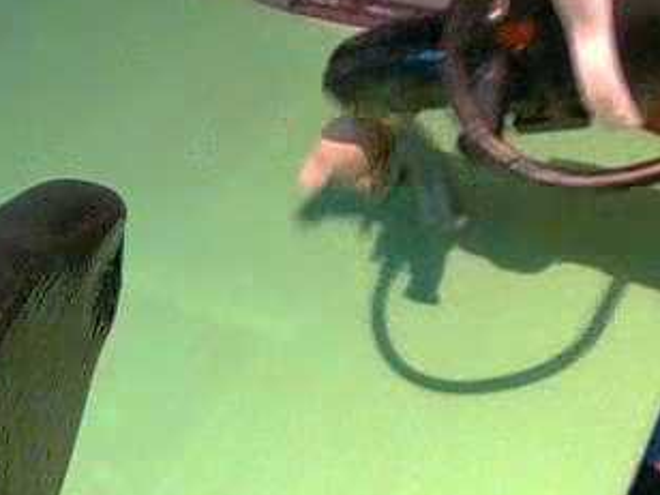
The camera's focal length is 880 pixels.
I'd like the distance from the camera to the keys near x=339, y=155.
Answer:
Estimated at 388 mm.
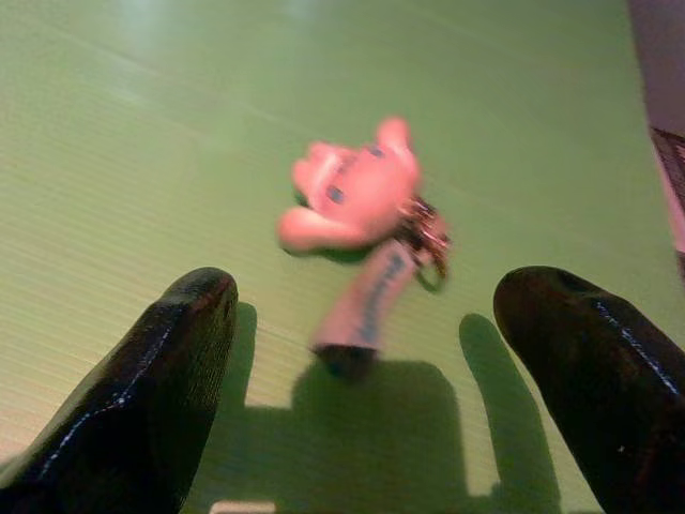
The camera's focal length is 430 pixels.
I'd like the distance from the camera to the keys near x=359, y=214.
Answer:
Estimated at 118 mm.
